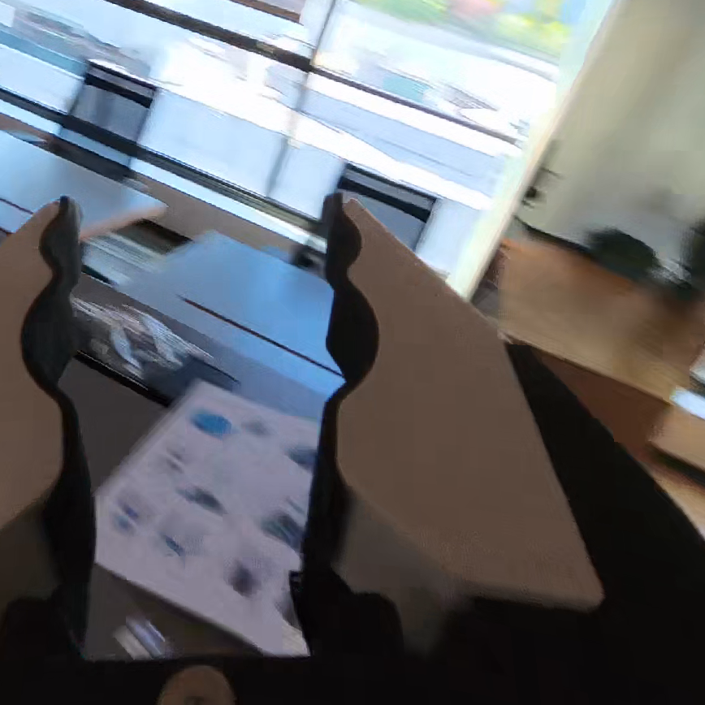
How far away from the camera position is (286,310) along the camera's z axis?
77.92 inches

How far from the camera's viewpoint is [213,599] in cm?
50.4

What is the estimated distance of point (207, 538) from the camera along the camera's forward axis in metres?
0.55

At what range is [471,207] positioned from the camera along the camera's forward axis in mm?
3681

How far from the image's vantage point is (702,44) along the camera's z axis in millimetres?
2620

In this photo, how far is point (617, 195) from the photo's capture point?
2887 mm

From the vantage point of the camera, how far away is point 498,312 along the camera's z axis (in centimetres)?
316.2

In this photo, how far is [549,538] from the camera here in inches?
3.00
